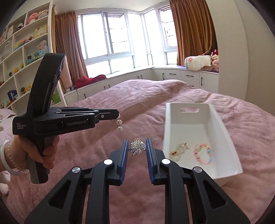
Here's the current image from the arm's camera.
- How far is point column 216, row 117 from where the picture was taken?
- It's roughly 261 mm from the lens.
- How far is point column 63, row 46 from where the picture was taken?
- It's roughly 1238 mm from the lens.
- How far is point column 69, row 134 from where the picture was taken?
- It's roughly 420 mm from the lens.
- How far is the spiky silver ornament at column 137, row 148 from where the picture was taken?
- It's roughly 128 mm from the lens.
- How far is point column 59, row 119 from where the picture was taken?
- It's roughly 92 mm from the lens.
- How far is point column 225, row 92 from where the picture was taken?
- It's roughly 884 mm from the lens.
